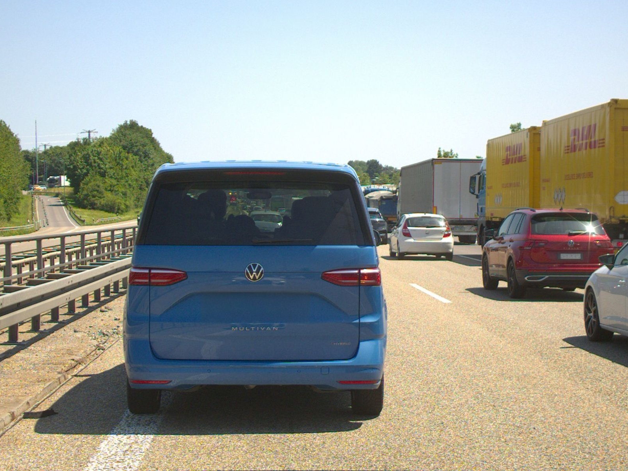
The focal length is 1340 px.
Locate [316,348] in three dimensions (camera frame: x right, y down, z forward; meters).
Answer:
(0.01, 0.77, 9.19)

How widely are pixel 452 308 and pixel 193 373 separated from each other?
1253 cm

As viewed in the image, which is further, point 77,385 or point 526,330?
point 526,330

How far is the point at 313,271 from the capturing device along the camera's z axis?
362 inches

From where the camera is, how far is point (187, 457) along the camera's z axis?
8.30m

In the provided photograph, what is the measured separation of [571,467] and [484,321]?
35.4 ft

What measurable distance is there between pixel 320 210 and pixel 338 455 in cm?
176

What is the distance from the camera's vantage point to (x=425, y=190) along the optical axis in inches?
2735

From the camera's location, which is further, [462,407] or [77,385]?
[77,385]

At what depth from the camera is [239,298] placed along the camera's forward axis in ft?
30.2

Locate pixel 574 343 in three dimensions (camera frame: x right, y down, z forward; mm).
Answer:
(3032, 1247, 15715)

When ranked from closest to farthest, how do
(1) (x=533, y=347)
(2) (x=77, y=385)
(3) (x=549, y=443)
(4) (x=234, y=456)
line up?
1. (4) (x=234, y=456)
2. (3) (x=549, y=443)
3. (2) (x=77, y=385)
4. (1) (x=533, y=347)

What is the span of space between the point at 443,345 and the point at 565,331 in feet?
9.04

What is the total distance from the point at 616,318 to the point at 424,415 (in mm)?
5983

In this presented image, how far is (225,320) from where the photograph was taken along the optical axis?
916 cm

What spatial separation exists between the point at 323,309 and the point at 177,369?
107 centimetres

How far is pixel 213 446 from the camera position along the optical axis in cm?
869

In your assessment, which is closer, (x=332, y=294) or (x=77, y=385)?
(x=332, y=294)

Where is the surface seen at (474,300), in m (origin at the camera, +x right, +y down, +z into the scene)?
(2.76, 1.11, 23.18)

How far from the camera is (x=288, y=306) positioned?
9248 mm

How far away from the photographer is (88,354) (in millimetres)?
13398

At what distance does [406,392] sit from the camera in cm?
1129

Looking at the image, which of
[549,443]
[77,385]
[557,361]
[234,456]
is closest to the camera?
[234,456]
